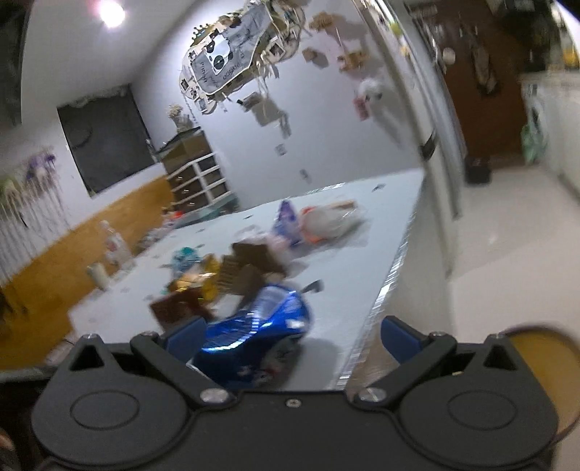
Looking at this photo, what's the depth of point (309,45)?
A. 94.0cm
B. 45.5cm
A
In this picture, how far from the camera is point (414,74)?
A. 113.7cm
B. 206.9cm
A
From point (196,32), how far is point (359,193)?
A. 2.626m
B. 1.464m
B
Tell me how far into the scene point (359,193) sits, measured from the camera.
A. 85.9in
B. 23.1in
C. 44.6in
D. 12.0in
B
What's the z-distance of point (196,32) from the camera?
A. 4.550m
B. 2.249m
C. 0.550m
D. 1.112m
D
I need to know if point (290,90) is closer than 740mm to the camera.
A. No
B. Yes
A
